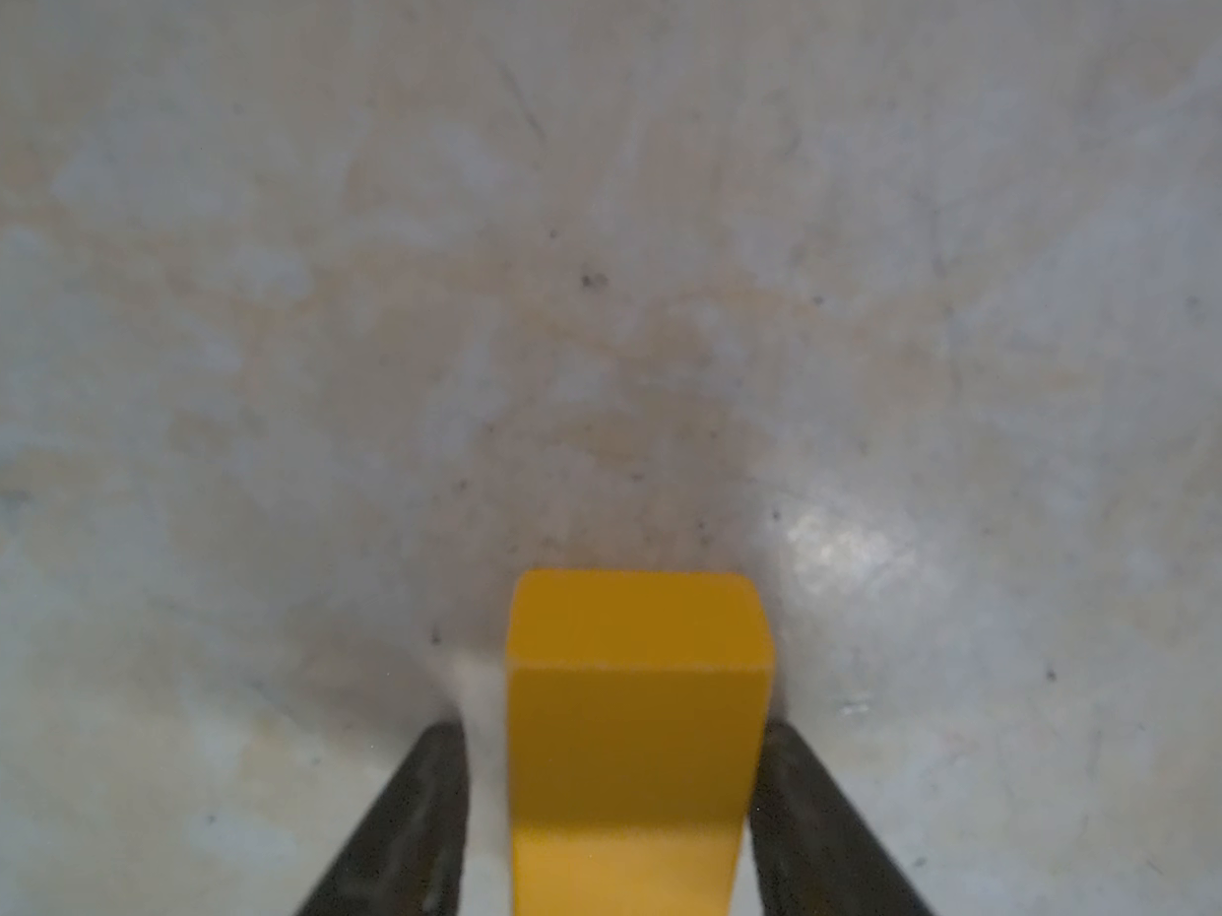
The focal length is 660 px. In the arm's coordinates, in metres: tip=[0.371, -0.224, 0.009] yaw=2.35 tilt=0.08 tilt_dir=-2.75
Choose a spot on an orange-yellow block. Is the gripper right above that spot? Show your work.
Orange-yellow block: pixel (637, 651)
Where the gripper would land: (587, 736)
Error right in the image ≈ 0.005 m
Error up in the image ≈ 0.031 m
Image right, in the arm's axes = (cos(yaw), sin(yaw)) = (cos(2.35), sin(2.35)) = (-0.703, 0.711)
Image up, in the arm's axes = (-sin(yaw), cos(yaw)) = (-0.711, -0.703)
Move = error right × image right + error up × image up = 0.005 × (-0.703, 0.711) + 0.031 × (-0.711, -0.703) = (-0.026, -0.018) m
New position = tip + move = (0.371, -0.224) + (-0.026, -0.018) = (0.345, -0.242) m
Length of the move = √((-0.026)² + (-0.018)²) = 0.032 m
Lined up (within 0.02 m)? 0.032 ≥ 0.02, so no
